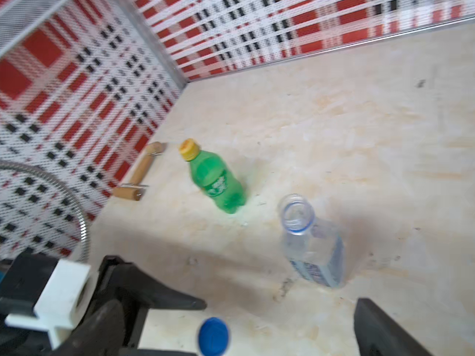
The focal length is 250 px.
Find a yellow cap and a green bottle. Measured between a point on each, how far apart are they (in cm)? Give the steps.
Yellow cap: pixel (189, 148), depth ≈ 37.6 cm
Green bottle: pixel (211, 175), depth ≈ 40.2 cm
Gap across the image ≈ 4.8 cm
Depth gap = 40.2 - 37.6 = 2.6 cm
Total distance = sqrt(gap across the image^2 + depth gap^2) = sqrt(4.8^2 + 2.6^2) = 5.5 cm
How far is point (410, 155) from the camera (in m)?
0.375
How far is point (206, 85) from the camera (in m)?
0.844
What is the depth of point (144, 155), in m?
0.721
